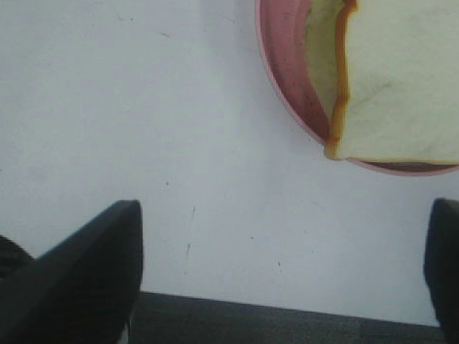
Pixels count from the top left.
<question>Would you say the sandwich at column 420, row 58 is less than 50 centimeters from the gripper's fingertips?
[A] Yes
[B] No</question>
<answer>[A]</answer>
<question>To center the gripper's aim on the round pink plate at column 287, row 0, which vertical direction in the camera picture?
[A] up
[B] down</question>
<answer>[A]</answer>
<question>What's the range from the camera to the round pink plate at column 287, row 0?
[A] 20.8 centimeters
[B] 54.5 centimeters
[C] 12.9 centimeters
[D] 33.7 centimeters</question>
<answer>[D]</answer>
